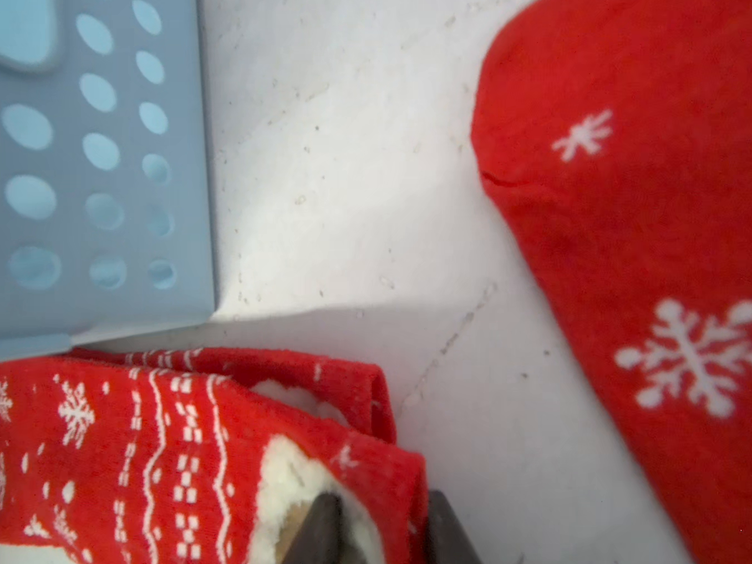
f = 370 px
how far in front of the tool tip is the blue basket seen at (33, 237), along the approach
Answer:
1.7 cm
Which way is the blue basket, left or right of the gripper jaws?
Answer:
left
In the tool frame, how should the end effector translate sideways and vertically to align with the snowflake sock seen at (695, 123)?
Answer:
right: 6.0 cm / up: 8.4 cm
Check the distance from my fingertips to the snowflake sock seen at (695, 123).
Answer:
10.5 cm
